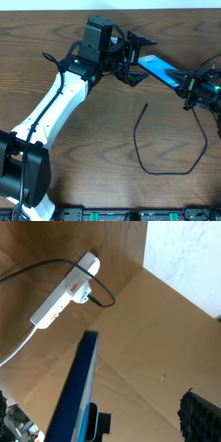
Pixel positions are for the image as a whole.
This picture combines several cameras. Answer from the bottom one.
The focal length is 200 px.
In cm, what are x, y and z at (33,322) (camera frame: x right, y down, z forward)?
(-17.7, -2.2, 44.4)

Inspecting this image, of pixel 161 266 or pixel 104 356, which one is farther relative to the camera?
pixel 104 356

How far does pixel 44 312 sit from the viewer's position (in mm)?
434

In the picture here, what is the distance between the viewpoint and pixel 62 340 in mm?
727

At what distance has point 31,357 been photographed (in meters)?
0.609

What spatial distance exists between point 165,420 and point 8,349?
2.007ft

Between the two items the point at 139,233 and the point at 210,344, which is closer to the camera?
the point at 139,233

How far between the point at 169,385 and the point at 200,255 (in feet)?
1.531

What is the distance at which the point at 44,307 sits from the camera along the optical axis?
0.434 m

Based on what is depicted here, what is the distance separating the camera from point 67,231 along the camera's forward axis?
0.345 metres

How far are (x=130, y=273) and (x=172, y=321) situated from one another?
254mm

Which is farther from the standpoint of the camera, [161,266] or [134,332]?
[134,332]

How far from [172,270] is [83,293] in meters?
0.427

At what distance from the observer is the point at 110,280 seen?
687 mm

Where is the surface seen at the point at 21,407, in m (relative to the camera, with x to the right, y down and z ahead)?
(-0.391, 0.334, 0.846)

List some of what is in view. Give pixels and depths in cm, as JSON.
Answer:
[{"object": "socket", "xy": [58, 297], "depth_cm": 43.3}]

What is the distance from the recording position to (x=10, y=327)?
0.403 meters

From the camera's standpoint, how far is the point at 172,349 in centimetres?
79.7
